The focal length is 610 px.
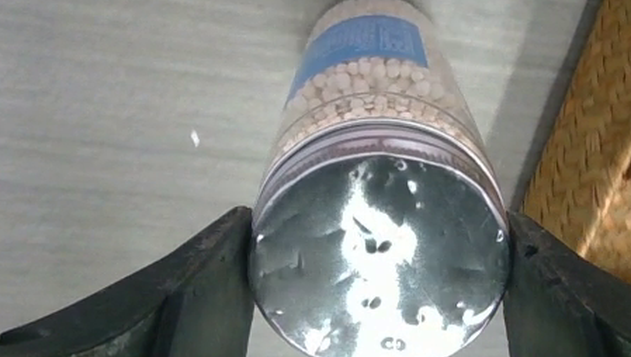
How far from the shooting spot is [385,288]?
5.00 inches

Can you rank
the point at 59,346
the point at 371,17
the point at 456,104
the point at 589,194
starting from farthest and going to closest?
the point at 589,194 → the point at 371,17 → the point at 456,104 → the point at 59,346

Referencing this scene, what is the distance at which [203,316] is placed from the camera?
9.8 cm

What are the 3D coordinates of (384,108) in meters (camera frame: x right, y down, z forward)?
(0.015, -0.015, 0.129)

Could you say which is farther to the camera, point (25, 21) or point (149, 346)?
point (25, 21)

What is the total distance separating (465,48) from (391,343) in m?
0.173

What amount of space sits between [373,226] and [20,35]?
0.675 ft

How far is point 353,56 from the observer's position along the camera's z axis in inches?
6.31

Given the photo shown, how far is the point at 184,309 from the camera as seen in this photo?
0.295 ft

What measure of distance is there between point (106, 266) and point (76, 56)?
0.368 ft

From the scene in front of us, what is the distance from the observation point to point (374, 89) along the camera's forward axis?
0.456 ft

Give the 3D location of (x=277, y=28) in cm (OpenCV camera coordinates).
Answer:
(-1.6, -6.5, 26.2)

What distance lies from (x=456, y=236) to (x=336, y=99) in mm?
42

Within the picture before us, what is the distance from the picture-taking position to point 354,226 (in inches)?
4.80

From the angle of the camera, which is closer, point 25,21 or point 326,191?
point 326,191

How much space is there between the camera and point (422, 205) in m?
0.119

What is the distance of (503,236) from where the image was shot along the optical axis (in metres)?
0.120
